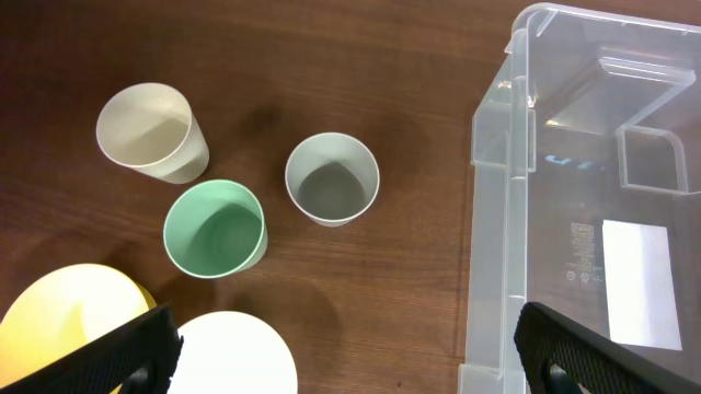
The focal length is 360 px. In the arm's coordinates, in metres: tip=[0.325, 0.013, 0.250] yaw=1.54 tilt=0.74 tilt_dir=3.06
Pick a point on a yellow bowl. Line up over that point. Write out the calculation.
Yellow bowl: pixel (83, 300)
Where the gripper would land: (335, 307)
Error right in the picture: about -0.236 m
Error up in the picture: about 0.004 m
Picture right, in the arm's axes = (cos(yaw), sin(yaw)) = (cos(1.54), sin(1.54)) = (0.031, 1.000)
Picture up, in the arm's axes = (-sin(yaw), cos(yaw)) = (-1.000, 0.031)
Move = error right * picture right + error up * picture up = -0.236 * (0.031, 1.000) + 0.004 * (-1.000, 0.031) = (-0.011, -0.236) m
Goal = tip + move = (0.325, 0.013) + (-0.011, -0.236) = (0.314, -0.223) m
Distance to move = sqrt((-0.011)^2 + (-0.236)^2) = 0.236 m
Lined up already (within 0.02 m)? 0.236 >= 0.02, so no
